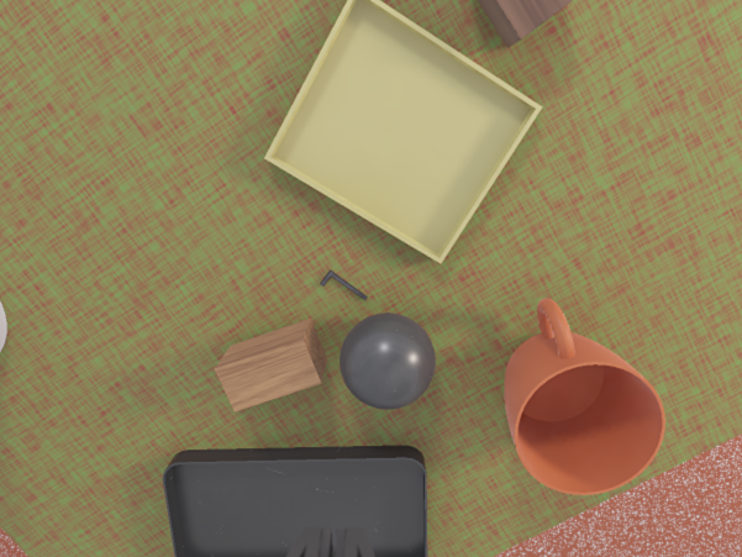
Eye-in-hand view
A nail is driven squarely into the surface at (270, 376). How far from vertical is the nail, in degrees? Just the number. 0
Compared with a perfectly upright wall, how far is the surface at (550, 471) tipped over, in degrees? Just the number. 2
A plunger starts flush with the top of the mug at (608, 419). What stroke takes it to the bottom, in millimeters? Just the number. 78
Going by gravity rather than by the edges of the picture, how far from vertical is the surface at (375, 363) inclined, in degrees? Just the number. 67
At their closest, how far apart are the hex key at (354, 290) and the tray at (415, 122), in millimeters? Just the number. 47
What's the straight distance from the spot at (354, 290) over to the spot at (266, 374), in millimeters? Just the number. 86
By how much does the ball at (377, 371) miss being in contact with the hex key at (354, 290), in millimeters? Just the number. 16
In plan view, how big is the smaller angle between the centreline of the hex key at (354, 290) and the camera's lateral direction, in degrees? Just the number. 37
